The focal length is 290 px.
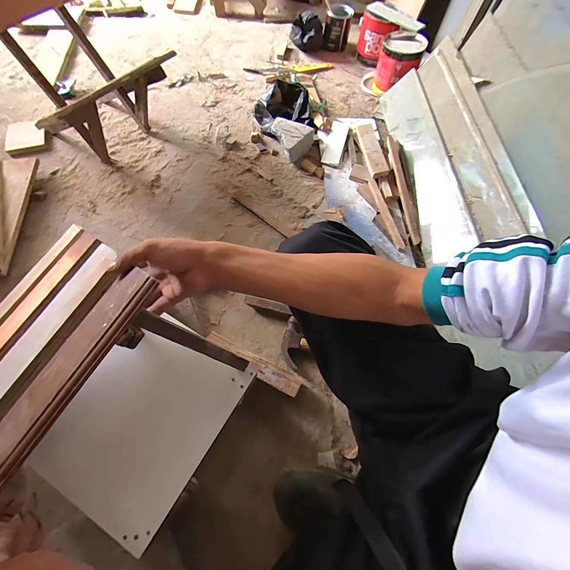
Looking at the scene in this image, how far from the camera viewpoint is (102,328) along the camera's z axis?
1.031 feet

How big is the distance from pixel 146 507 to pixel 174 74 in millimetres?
1308

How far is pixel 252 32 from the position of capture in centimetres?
118.3

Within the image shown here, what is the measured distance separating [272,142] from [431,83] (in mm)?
533

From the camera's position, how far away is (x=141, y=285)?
0.32m

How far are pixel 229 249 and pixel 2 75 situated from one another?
135.3cm

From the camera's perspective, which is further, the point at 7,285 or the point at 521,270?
the point at 7,285

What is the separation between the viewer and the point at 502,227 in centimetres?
71.7

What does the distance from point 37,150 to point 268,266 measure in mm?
1003

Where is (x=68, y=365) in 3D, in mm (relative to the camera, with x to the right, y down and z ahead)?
(-229, 85, 311)

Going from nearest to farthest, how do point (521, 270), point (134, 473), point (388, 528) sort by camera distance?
point (521, 270)
point (388, 528)
point (134, 473)

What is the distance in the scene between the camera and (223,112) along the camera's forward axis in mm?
1037

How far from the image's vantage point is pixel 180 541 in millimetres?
521

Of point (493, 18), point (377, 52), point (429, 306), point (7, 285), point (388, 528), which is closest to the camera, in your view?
point (429, 306)

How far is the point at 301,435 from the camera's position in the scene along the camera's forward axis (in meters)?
0.64

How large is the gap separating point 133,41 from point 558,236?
1.52m

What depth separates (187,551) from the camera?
515 millimetres

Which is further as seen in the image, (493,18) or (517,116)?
(493,18)

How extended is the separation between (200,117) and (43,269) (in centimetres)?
72.1

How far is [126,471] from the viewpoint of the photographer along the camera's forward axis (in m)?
0.42

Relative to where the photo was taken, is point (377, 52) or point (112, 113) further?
point (377, 52)

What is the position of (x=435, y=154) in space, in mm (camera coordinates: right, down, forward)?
(473, -412, 923)

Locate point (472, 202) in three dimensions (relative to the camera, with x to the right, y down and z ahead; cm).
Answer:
(50.0, -21.9, 78.0)
